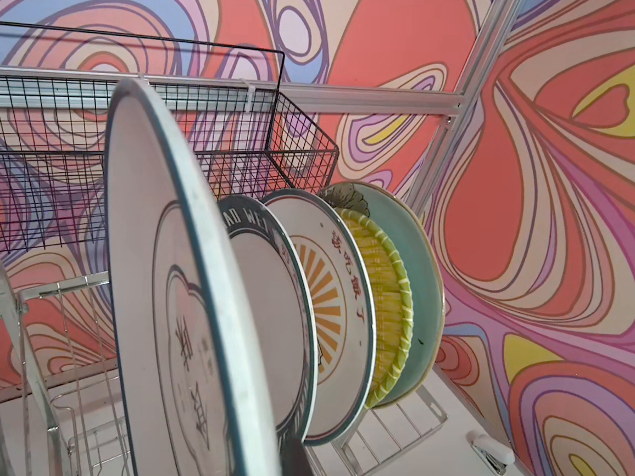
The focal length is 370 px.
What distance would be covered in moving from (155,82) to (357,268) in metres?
0.317

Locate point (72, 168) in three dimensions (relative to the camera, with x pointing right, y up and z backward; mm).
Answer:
(-320, 85, -446)

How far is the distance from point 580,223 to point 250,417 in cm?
70.9

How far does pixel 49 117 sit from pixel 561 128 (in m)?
0.731

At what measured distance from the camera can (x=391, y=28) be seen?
0.605 meters

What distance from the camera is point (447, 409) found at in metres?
0.743

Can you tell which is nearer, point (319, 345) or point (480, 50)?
point (319, 345)

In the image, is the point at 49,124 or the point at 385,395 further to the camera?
the point at 49,124

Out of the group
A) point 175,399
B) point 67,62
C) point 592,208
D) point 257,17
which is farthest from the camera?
point 592,208

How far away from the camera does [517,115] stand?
0.693 meters

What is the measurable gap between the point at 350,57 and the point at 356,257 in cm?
43.4

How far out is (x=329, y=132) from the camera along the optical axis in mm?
650

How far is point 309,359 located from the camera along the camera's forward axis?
23.4 centimetres

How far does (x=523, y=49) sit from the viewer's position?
0.675m

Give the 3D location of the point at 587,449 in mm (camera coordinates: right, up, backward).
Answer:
(438, -330, -661)

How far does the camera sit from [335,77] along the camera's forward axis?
599 millimetres

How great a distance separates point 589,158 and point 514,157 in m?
0.108

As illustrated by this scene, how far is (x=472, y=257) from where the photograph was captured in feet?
2.596

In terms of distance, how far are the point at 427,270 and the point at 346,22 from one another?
16.23 inches

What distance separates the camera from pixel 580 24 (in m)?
0.609

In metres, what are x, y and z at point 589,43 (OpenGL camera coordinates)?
(0.386, 0.261, -0.604)

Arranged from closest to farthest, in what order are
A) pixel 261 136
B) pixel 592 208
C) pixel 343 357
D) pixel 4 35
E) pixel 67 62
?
pixel 343 357, pixel 4 35, pixel 67 62, pixel 261 136, pixel 592 208

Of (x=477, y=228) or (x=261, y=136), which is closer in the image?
(x=261, y=136)
